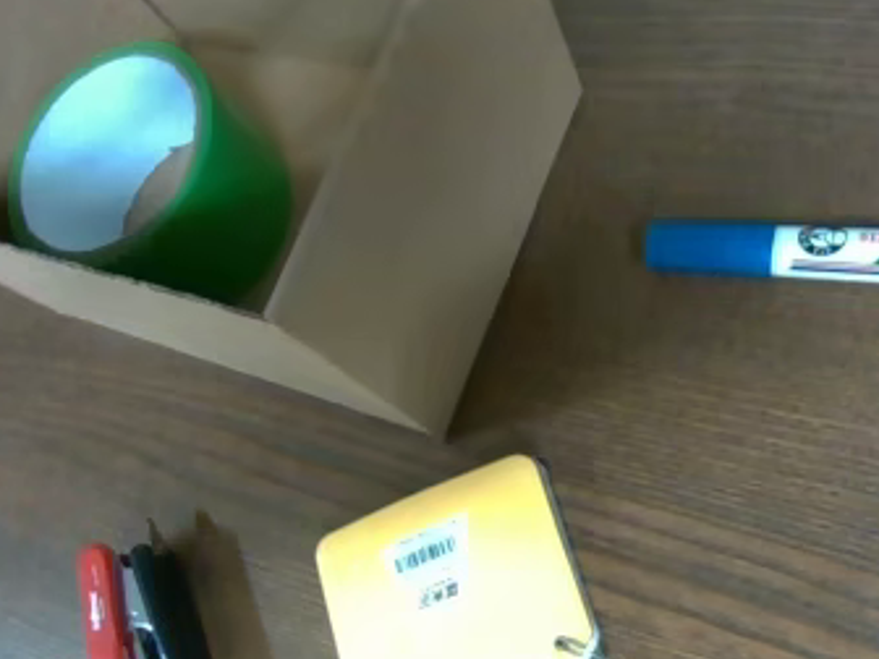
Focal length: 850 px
Q1. Which way should the green tape roll slide to get farther from the centre of the photo, left or right?
A1. left

Q2. If the camera were level and pointing due north, would the green tape roll be toward the east or west?
A2. west

